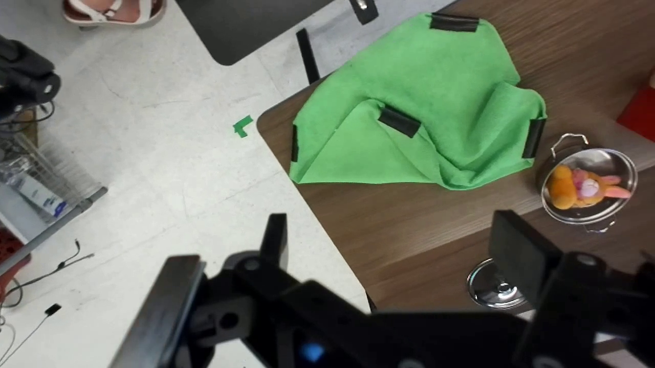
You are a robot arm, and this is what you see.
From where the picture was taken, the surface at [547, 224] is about 52 cm away.
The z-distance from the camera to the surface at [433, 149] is 46 cm.
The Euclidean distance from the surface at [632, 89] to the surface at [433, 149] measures 22 cm.
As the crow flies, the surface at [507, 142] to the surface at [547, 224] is 15 cm.
